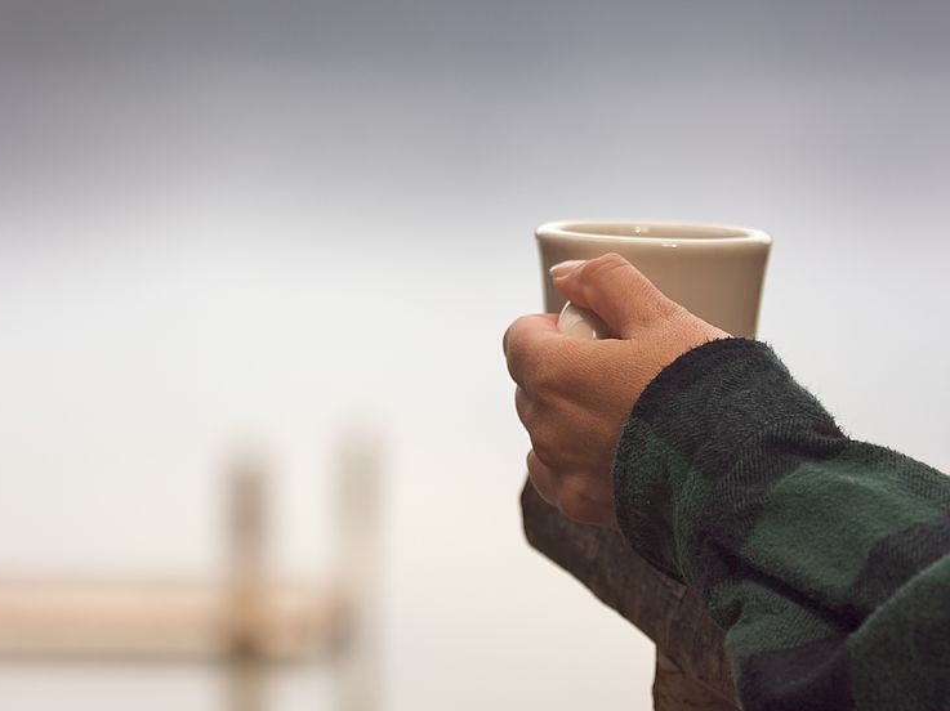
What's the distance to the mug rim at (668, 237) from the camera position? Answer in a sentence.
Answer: I'd say 69.0 cm.
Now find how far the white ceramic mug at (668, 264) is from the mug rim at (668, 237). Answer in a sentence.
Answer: The distance is about 4.7 cm.
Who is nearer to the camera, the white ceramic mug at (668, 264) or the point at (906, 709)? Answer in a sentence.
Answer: The point at (906, 709) sits closer.
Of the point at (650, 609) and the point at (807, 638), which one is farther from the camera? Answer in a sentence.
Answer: The point at (650, 609) sits farther back.
